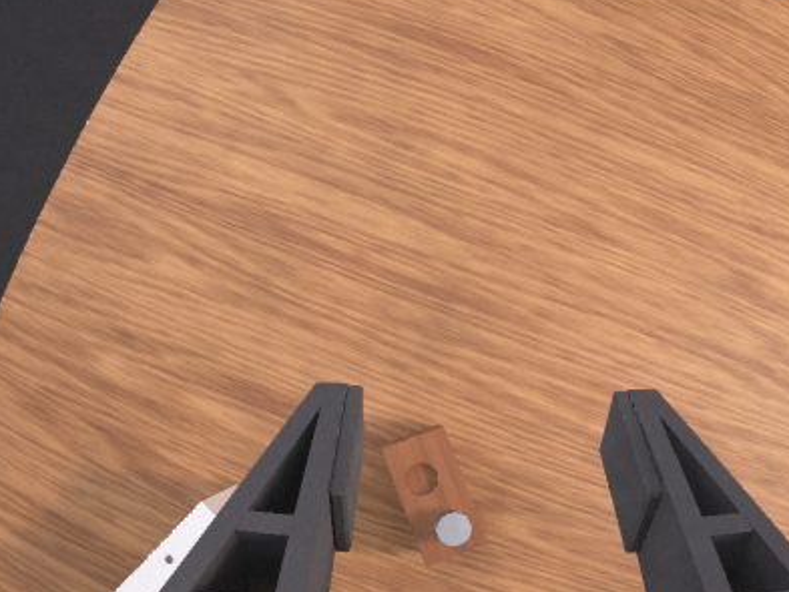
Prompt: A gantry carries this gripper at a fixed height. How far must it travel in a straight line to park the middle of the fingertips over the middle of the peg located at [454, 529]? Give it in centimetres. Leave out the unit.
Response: 5.9

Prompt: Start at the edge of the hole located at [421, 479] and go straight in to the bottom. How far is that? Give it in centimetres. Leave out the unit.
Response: 0.4

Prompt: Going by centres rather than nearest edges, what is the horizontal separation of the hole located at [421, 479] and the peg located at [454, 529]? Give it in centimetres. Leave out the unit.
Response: 2.7

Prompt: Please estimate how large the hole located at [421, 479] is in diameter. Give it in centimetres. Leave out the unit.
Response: 1.6

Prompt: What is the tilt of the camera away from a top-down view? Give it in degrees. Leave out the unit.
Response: 10

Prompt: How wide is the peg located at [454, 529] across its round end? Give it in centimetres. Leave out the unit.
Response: 1.6

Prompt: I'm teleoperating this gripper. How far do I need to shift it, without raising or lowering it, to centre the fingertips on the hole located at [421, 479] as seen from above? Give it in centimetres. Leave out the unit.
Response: 3.3

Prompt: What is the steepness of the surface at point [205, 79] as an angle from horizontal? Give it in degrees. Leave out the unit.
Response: 0

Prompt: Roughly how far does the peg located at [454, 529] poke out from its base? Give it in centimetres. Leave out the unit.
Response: 1.2

